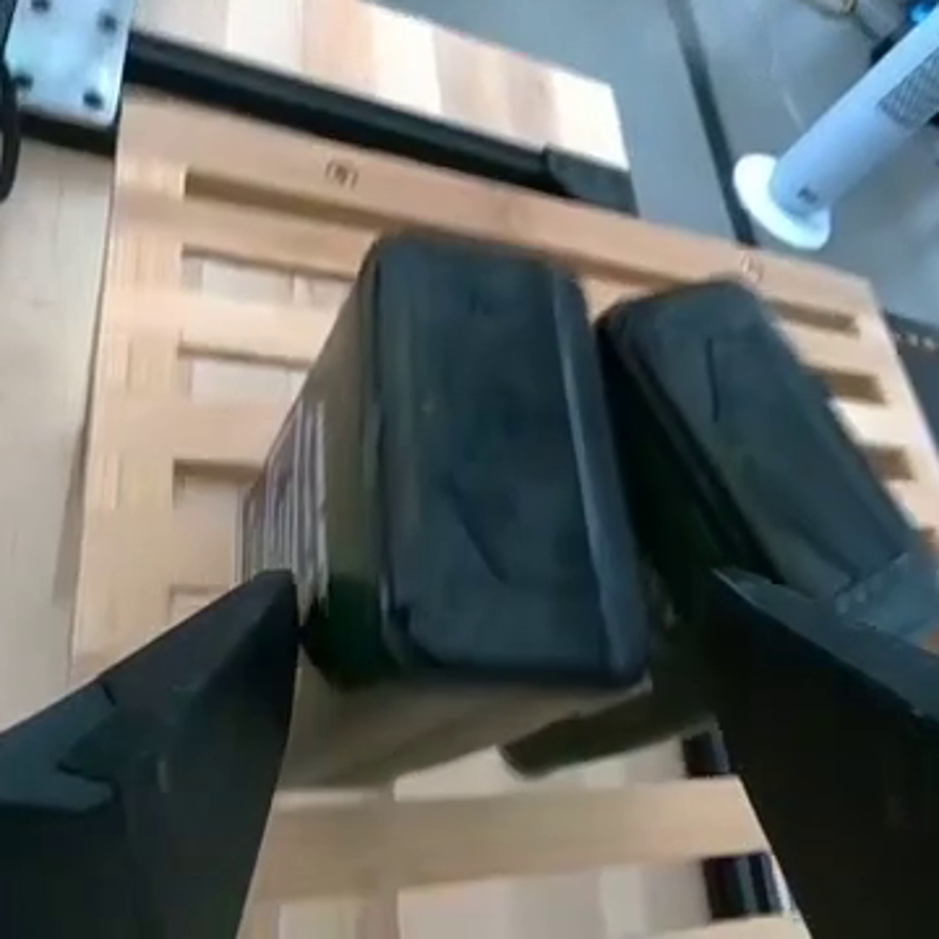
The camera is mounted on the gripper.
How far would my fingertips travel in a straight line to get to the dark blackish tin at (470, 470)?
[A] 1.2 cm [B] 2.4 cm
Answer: [B] 2.4 cm
